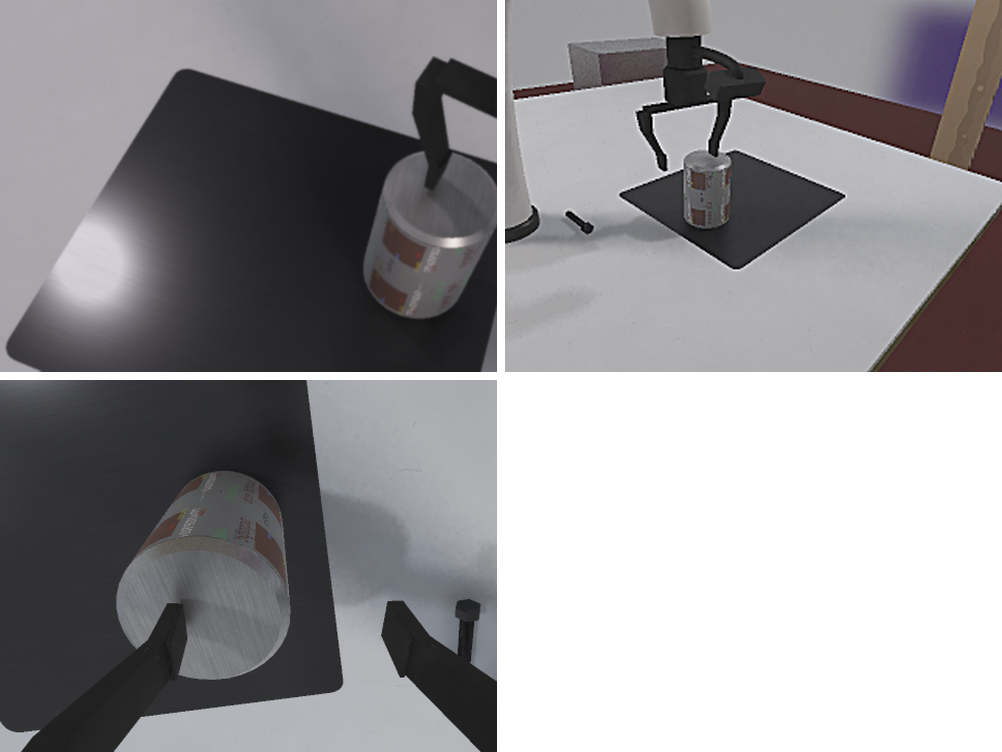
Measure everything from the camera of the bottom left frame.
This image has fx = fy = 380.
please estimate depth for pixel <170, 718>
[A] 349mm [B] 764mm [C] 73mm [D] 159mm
A
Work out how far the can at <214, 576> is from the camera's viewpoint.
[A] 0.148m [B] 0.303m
A
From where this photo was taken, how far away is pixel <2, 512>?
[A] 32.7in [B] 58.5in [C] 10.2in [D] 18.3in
C
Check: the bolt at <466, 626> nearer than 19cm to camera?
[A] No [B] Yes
A
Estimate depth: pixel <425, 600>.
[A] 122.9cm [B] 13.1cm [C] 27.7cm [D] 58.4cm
C
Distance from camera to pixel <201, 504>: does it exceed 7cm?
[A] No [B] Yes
B
